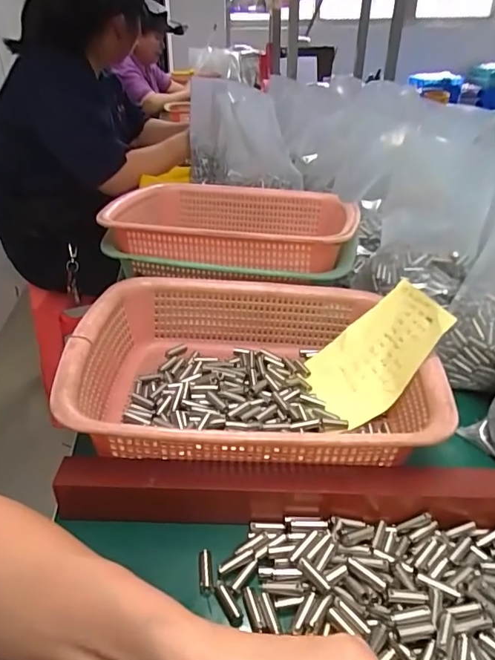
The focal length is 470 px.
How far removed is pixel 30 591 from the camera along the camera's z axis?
241mm

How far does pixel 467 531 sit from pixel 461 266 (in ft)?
0.95

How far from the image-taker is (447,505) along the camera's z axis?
0.33 metres

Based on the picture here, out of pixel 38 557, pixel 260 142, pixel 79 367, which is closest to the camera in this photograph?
pixel 38 557

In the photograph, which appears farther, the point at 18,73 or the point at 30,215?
the point at 30,215

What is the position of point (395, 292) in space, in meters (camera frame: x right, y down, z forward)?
(0.149, -0.038, 0.471)

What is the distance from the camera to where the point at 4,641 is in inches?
9.61

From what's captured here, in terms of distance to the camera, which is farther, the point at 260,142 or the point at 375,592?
the point at 260,142

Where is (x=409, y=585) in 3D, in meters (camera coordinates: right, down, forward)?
(0.097, 0.153, 0.284)

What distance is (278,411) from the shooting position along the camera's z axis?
0.42 m

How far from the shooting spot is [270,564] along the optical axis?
0.31 m

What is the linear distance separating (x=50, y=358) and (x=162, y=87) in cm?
134.2

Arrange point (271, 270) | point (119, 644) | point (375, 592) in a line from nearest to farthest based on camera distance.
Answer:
point (119, 644) → point (375, 592) → point (271, 270)

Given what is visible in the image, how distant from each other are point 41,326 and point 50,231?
0.995 ft

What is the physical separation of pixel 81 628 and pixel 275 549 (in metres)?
0.13

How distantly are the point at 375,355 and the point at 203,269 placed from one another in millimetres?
206

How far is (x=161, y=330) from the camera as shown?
50.0 centimetres

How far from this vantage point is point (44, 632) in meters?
0.24

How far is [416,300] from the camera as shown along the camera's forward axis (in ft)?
1.45

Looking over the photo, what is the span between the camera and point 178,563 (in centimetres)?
30.7

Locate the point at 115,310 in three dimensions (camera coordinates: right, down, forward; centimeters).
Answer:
(-12.4, -1.8, 43.9)

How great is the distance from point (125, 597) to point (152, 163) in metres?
1.01

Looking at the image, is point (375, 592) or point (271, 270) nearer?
point (375, 592)
